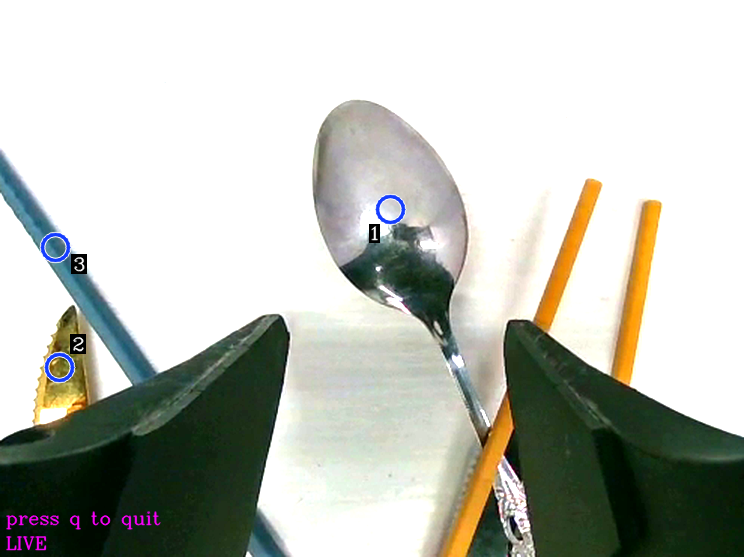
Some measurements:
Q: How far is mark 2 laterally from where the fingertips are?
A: 3.4 in left.
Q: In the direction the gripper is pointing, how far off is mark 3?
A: 0.5 in.
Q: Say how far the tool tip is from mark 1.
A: 1.2 in.
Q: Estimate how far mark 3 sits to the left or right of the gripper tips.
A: 3.3 in left.
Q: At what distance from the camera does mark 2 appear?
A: 5.8 in.
